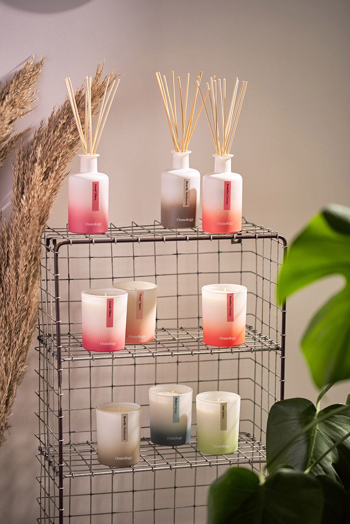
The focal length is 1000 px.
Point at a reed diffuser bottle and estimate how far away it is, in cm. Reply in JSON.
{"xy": [89, 174], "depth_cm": 144.1}
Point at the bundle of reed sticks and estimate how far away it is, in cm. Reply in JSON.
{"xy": [171, 113], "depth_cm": 153.8}
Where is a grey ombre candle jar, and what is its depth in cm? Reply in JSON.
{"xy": [170, 414], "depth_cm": 150.1}
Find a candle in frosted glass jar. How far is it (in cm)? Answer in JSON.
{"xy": [118, 433], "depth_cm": 146.8}
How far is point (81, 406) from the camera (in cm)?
168.8
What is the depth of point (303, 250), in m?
0.922
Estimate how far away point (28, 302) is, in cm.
154.1
